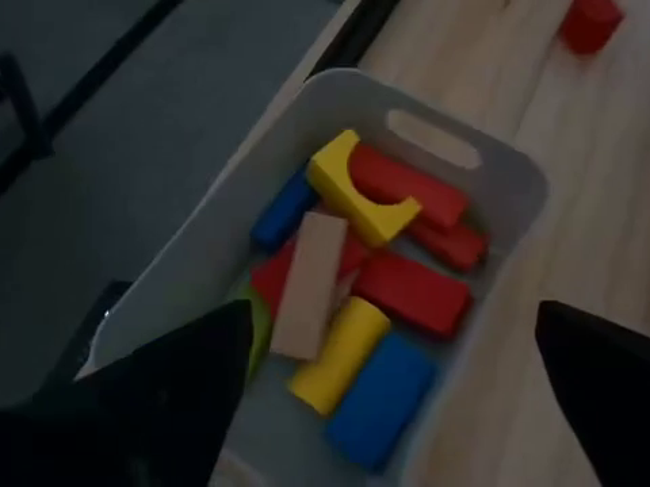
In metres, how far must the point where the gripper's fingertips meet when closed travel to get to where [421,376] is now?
0.121

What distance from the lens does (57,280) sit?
1196 millimetres

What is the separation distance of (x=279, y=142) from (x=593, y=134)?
0.237 m

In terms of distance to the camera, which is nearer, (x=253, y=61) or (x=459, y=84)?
(x=459, y=84)

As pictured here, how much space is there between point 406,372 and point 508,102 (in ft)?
0.740

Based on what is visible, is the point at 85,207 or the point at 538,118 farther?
the point at 85,207

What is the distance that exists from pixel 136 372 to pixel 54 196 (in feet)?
4.714

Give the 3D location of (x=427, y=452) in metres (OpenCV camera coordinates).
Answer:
(0.056, 0.114, 0.233)

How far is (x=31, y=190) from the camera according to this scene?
1.311 metres

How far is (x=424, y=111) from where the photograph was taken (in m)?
0.227

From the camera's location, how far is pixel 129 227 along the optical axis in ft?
4.086

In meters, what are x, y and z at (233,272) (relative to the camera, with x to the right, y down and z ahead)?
(-0.053, 0.017, 0.263)

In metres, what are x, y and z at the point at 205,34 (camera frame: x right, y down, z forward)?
(-0.404, -0.713, 1.530)

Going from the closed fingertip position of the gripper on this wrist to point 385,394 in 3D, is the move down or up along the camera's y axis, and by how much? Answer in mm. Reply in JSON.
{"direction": "down", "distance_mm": 54}

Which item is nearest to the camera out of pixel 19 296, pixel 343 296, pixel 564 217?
pixel 343 296

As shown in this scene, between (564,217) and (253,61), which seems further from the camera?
(253,61)

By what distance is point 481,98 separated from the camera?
32.6 centimetres

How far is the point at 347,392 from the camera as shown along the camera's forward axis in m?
0.220

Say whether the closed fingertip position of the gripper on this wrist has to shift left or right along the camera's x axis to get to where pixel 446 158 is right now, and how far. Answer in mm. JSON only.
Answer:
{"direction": "right", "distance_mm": 50}

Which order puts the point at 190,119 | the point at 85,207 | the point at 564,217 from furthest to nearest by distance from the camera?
the point at 190,119
the point at 85,207
the point at 564,217

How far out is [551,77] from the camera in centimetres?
33.2

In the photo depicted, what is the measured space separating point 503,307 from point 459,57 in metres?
0.205

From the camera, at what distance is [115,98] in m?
1.437

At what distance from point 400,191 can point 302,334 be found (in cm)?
9.8

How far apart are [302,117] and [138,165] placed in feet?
4.005

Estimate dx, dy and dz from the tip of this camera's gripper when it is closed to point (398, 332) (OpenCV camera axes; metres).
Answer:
(0.023, 0.030, 0.137)

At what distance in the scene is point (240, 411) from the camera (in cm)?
24.3
